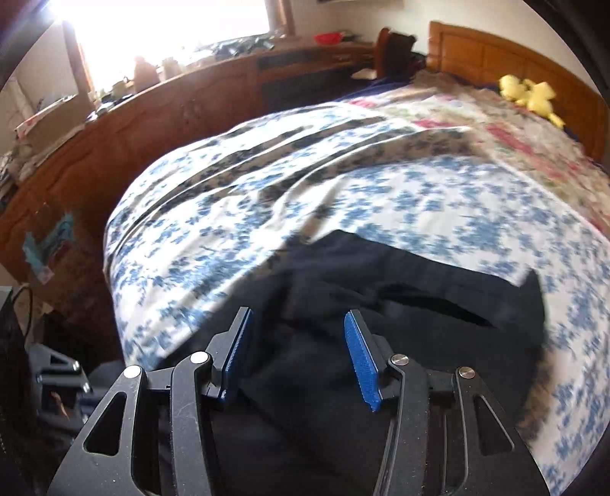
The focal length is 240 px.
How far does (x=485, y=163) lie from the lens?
37.4 cm

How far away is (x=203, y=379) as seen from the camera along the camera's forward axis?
67mm

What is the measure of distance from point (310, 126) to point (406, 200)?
14.34 inches

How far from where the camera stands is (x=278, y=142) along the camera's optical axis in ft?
1.640

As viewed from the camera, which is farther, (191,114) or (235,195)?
(191,114)

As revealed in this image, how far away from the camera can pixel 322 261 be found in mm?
229

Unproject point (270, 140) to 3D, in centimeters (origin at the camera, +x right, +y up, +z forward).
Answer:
(-6.6, 26.2, 50.2)

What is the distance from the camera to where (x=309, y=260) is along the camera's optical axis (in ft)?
0.771

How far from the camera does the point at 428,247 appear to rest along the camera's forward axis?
0.259 meters

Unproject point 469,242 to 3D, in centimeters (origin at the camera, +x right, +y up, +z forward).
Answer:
(22.8, 1.4, 25.4)

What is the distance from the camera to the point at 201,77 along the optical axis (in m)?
0.754

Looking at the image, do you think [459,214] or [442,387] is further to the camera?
[459,214]

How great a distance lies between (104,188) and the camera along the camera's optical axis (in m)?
0.702

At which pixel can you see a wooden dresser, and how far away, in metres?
[160, 115], 0.733 metres

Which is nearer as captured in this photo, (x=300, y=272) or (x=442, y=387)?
(x=442, y=387)

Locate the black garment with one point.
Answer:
(381, 317)

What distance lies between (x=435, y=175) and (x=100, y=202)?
1.150 meters

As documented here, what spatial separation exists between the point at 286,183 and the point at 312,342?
269 millimetres

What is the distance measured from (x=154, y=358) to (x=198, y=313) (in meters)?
0.068
